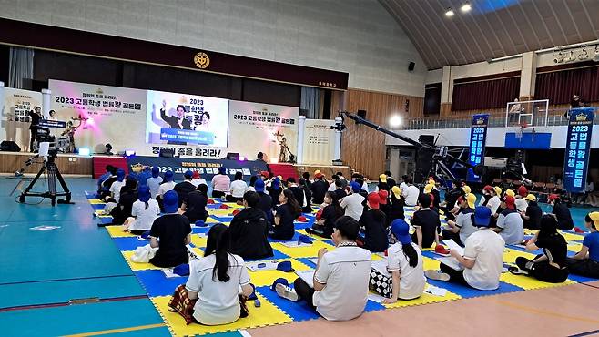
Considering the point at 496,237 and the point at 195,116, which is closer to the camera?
the point at 496,237

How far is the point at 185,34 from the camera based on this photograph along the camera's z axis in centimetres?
2150

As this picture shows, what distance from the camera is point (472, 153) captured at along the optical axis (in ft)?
69.2

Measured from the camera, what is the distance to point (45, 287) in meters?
4.68

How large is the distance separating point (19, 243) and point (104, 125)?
14.6 m

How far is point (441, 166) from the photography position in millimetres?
19578

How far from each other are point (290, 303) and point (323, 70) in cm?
2158

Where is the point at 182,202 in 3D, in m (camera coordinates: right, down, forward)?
(-2.34, 0.68, 8.94)

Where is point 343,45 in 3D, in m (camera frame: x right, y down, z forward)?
(2.53, -7.01, 25.59)

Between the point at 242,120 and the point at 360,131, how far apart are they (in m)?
7.48

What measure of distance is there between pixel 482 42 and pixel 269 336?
2508 centimetres

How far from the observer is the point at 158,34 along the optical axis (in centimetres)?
2095

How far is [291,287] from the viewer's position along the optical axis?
5.02 meters

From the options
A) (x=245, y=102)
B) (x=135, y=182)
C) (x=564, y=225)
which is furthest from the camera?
(x=245, y=102)

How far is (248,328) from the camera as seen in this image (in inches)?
154

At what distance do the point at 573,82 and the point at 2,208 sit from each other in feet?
76.8

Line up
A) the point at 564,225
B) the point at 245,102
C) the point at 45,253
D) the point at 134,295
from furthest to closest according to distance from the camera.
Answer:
1. the point at 245,102
2. the point at 564,225
3. the point at 45,253
4. the point at 134,295

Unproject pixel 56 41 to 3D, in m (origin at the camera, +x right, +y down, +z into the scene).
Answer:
(-10.25, -5.36, 18.88)

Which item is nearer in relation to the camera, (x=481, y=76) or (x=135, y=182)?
(x=135, y=182)

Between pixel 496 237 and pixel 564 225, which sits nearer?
pixel 496 237

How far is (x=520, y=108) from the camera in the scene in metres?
21.1

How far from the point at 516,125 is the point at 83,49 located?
19.6 metres

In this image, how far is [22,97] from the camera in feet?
58.3
